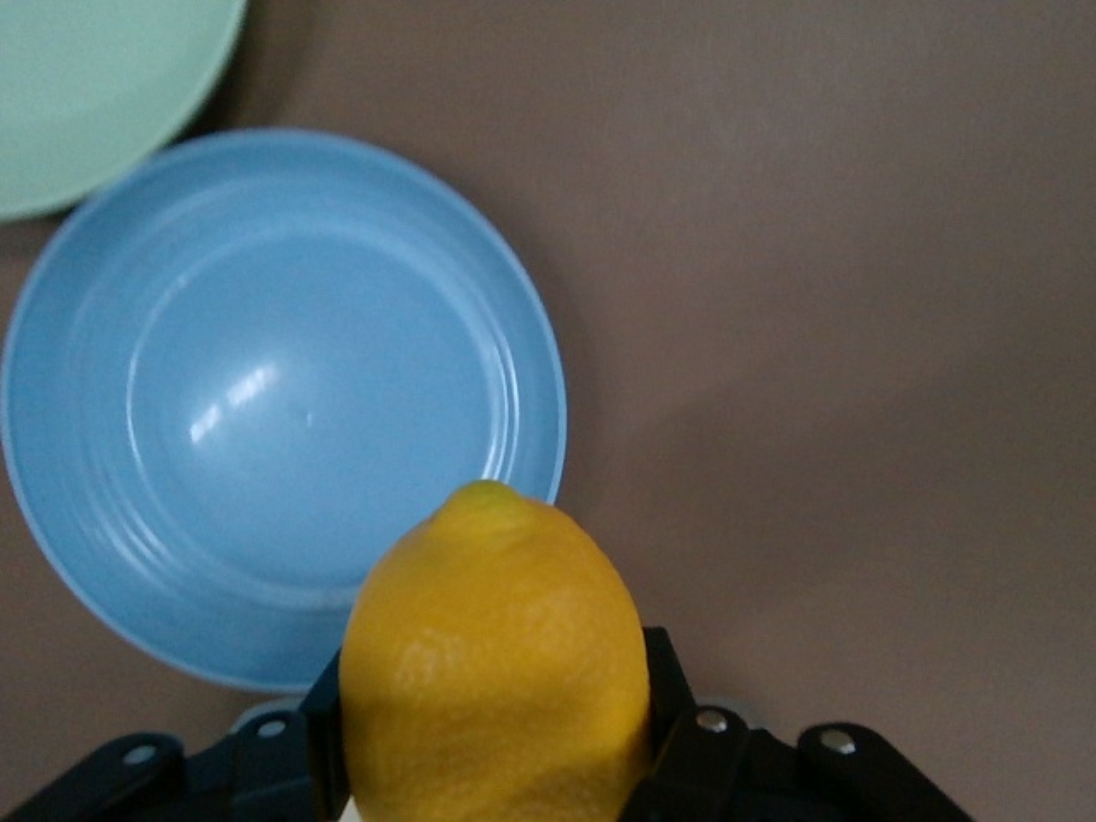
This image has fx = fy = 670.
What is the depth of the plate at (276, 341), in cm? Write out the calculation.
Real span: about 19.0 cm
Opposite edges: (49, 558), (487, 221)
Span in pixels = sqrt((487 - 49)^2 + (558 - 221)^2) = 553 px
Depth = focal length * real span / span in pixels = 670 * 19.0 / 553 = 23.0 cm
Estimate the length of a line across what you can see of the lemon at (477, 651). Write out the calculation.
Real span: about 5.5 cm
Opposite edges: (343, 651), (644, 651)
Span in pixels = 644 - 343 = 301 px
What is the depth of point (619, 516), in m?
0.26
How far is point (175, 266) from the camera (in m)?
0.23
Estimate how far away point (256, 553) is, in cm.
24.6
